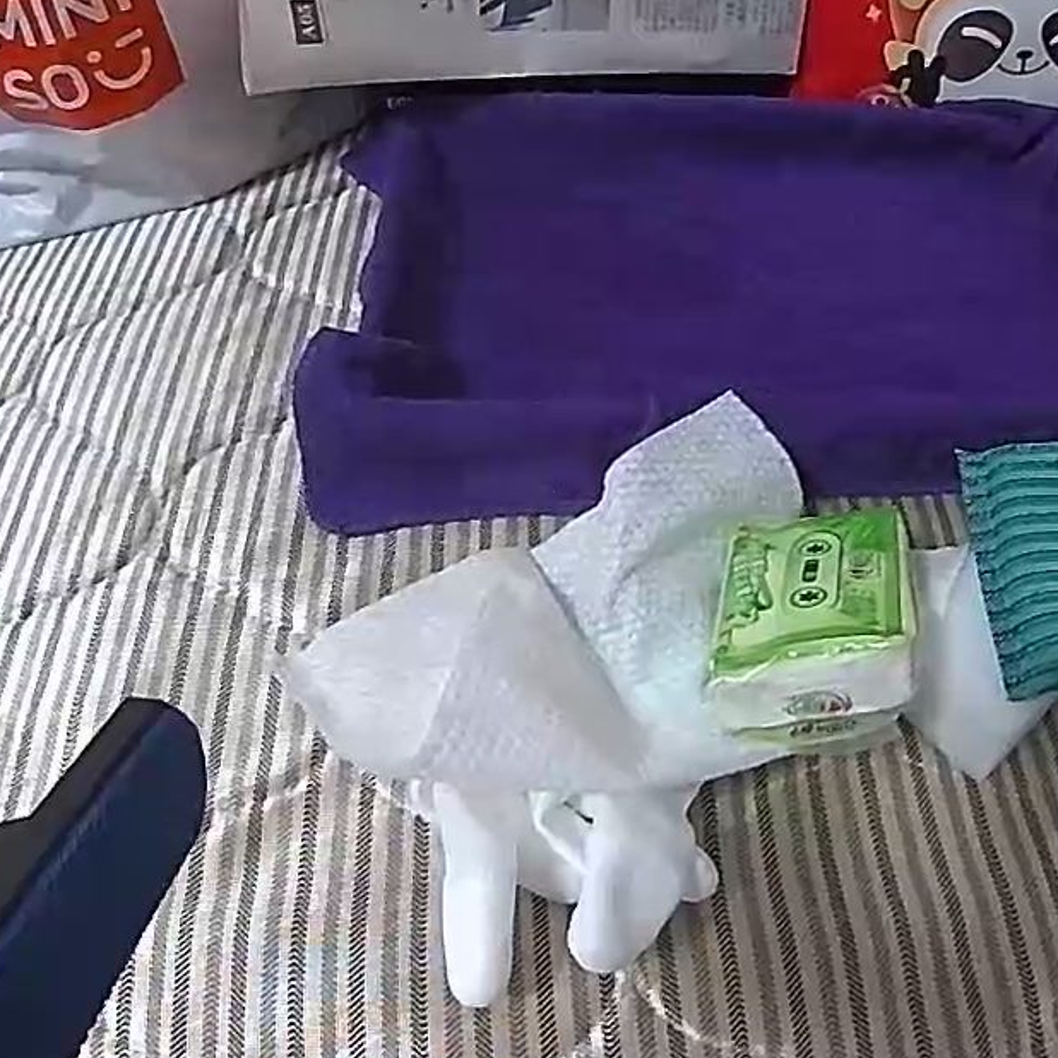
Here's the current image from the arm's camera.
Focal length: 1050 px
In a 1x2 grid whose cells are indexed by decreasing x, which cell contains the green tissue pack at <810, 644>, column 0 or column 1?
Column 0.
If someone meant to list the green tissue pack at <810, 644> and the white glove at <629, 861> from right to left but mistakenly went left to right, which would they name first, the green tissue pack at <810, 644> or the white glove at <629, 861>?
The white glove.
In a top-to-bottom list of what's in the photo, would the white glove at <629, 861> be placed after the green tissue pack at <810, 644>?
Yes.
